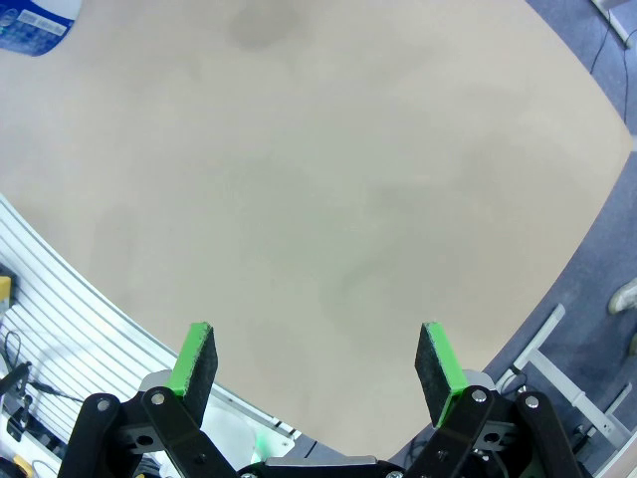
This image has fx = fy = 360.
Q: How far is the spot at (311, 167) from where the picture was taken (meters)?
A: 0.358 meters.
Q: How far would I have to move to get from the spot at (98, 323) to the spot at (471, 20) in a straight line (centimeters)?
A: 69.9 centimeters.
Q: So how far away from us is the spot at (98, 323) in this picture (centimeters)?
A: 52.4 centimeters.
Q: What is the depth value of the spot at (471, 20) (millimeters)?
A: 328 millimeters.
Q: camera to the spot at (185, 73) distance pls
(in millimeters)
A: 337 millimeters.
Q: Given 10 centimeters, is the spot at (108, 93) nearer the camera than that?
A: No.
